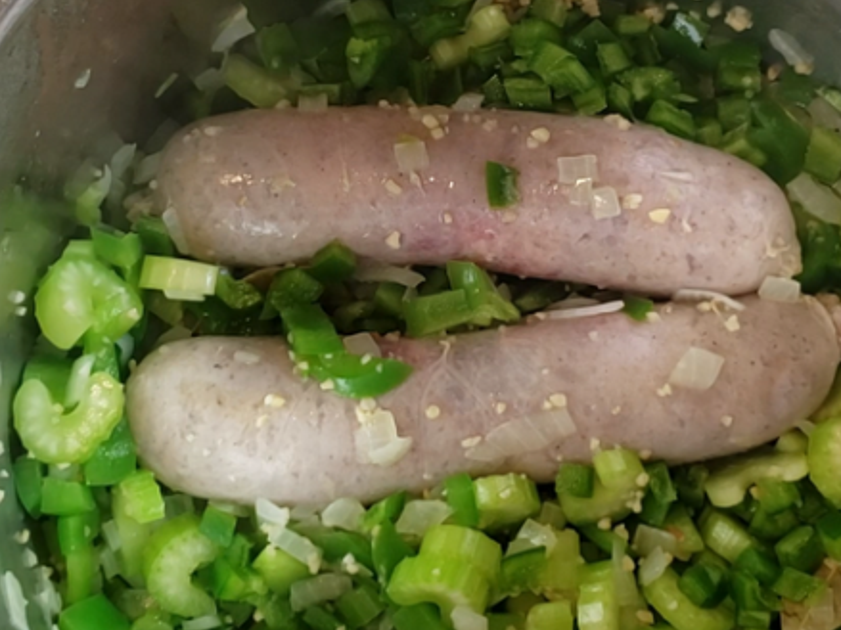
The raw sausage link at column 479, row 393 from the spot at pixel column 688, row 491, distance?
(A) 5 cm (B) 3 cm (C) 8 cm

(A) 5 cm

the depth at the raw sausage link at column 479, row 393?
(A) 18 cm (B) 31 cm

(B) 31 cm

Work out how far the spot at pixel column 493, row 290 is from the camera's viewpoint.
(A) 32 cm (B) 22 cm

(A) 32 cm

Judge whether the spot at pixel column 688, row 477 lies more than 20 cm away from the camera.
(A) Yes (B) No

(A) Yes

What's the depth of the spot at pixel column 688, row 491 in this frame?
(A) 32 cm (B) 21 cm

(A) 32 cm

